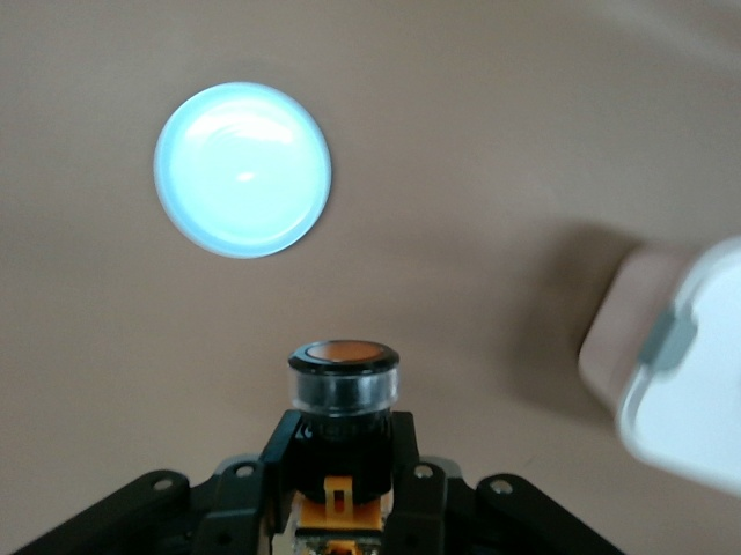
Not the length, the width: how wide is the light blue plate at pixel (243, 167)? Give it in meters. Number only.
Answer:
0.192
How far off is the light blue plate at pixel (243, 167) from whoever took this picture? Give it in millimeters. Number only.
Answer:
503
